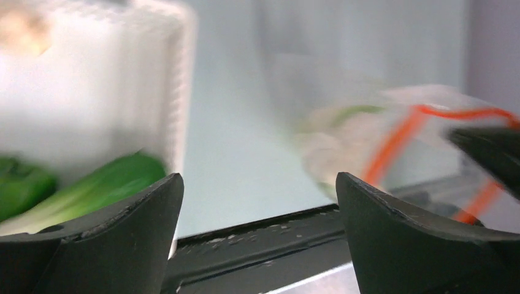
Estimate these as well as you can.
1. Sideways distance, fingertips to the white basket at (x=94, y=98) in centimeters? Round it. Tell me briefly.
Best guess: 21 cm left.
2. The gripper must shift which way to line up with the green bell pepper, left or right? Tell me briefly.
Looks like left.
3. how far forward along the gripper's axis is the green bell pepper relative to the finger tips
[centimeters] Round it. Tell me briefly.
6 cm or so.
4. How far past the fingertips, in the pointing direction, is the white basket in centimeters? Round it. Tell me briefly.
Looks like 18 cm.
